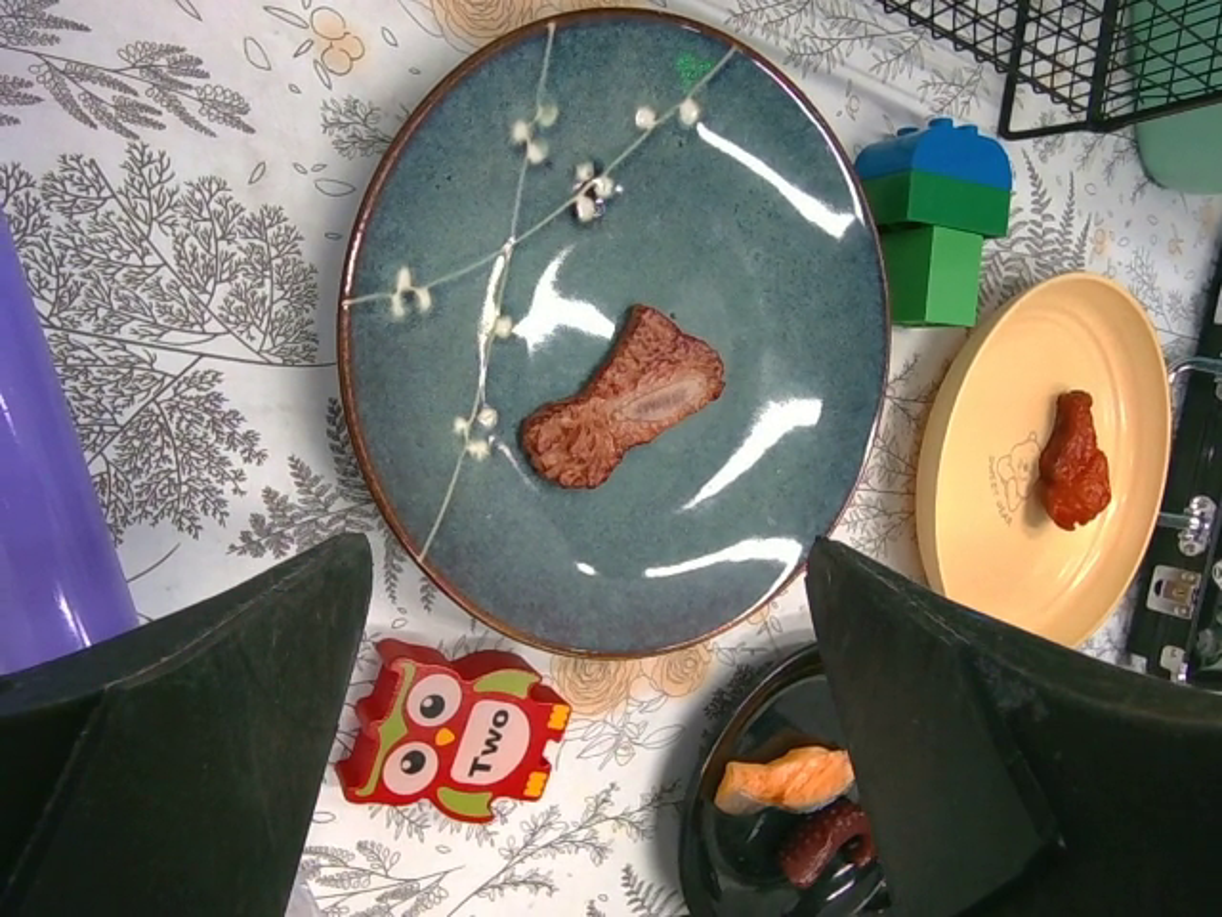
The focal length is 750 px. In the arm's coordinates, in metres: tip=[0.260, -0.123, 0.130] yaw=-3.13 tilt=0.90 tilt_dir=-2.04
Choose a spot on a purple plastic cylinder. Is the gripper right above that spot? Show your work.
Purple plastic cylinder: pixel (65, 600)
Going straight down, the gripper lands at: (439, 496)
Offset right in the picture ≈ -0.095 m
Offset up in the picture ≈ -0.018 m
Picture right, in the arm's axes = (cos(yaw), sin(yaw)) = (cos(-3.13), sin(-3.13)) = (-1.000, -0.012)
Picture up, in the arm's axes = (-sin(yaw), cos(yaw)) = (0.012, -1.000)
Move = offset right × picture right + offset up × picture up = -0.095 × (-1.000, -0.012) + (-0.018) × (0.012, -1.000) = (0.095, 0.019) m
New position = tip + move = (0.260, -0.123) + (0.095, 0.019) = (0.355, -0.104) m
Distance to move = √(0.095² + 0.019²) = 0.097 m
Lined up (within 0.02 m)? 0.097 ≥ 0.02, so no
